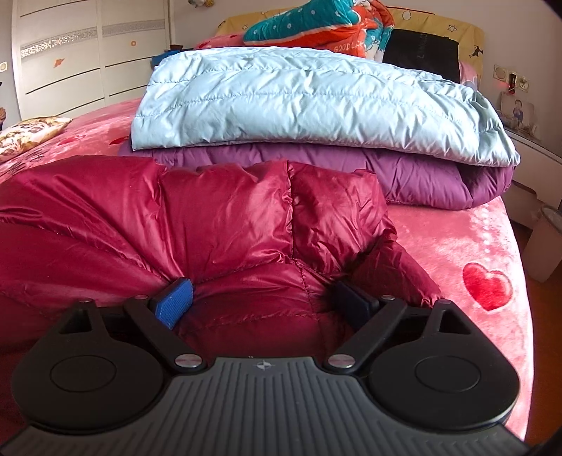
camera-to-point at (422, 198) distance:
0.244 meters
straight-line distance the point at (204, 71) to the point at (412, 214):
0.256 meters
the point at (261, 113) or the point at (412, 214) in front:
The point at (261, 113)
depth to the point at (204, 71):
0.207 meters
